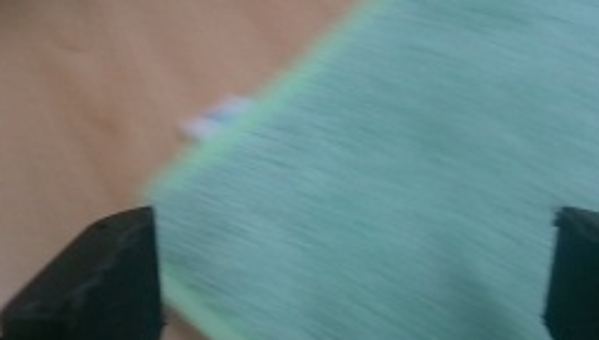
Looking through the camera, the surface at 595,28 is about 6.6 in away.
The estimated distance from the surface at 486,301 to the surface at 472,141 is 1.8 in.
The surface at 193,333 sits 5.2 in from the camera.
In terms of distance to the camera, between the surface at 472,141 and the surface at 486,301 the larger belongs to the surface at 472,141.
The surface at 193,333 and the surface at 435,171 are 3.1 in apart.
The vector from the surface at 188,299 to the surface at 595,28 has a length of 5.8 in.
